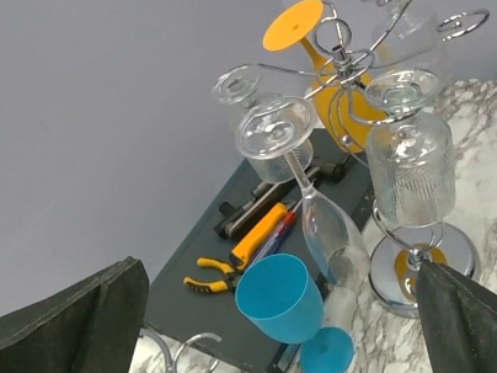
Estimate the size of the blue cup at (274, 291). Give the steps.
True span ≈ 10.0 cm
Edge pixels: (258, 262), (302, 342)
Span in pixels = √((302 - 258)² + (342 - 262)²) = 91 px
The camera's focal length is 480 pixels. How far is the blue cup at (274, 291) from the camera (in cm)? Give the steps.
Depth = focal length × true span / span in pixels = 480 × 10.0 / 91 = 52.7 cm
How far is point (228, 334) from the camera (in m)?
0.657
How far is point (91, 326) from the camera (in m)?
0.115
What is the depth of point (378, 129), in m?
0.370
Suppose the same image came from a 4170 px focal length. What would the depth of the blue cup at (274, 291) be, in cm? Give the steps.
Depth = focal length × true span / span in pixels = 4170 × 10.0 / 91 = 458.2 cm
